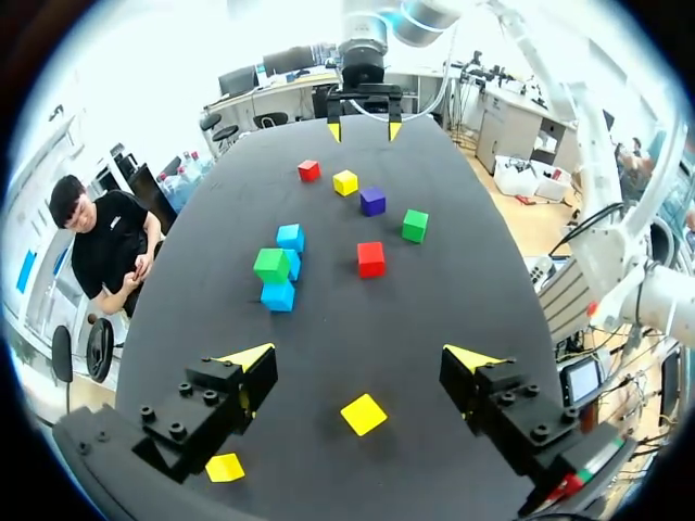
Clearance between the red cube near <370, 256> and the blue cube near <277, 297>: 0.08 metres
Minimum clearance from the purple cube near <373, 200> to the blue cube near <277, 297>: 0.16 metres
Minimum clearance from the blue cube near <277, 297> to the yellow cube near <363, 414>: 0.13 metres
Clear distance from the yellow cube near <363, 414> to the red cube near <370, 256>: 0.14 metres
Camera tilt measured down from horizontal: 53°
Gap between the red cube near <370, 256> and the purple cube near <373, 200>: 0.08 metres
